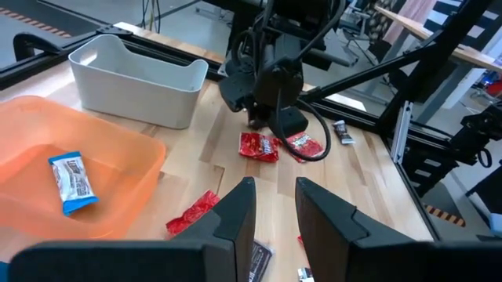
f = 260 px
[INFO] forward reach from the gripper tips to the red candy at [306, 145] (mm): 378
[INFO] distance from fingertips to the red wrapper at [259, 145] (mm): 345
[INFO] lateral gap from the gripper to the red candy at [306, 145] (mm): 94 to the right
